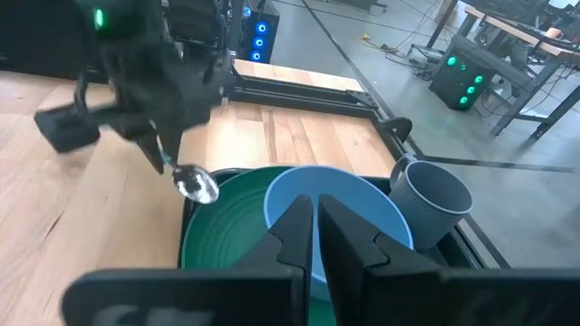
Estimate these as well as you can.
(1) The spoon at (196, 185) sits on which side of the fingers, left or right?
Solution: left
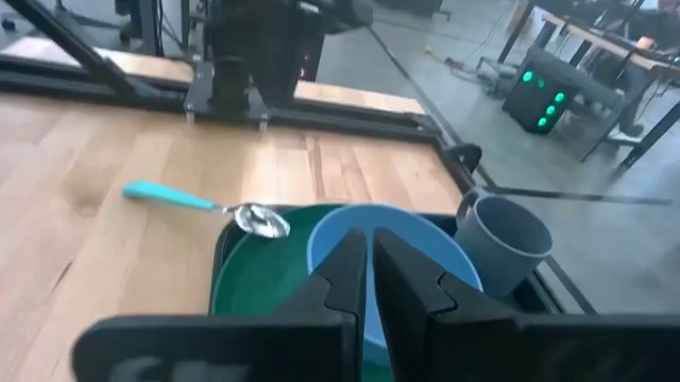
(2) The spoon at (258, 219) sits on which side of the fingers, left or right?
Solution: left
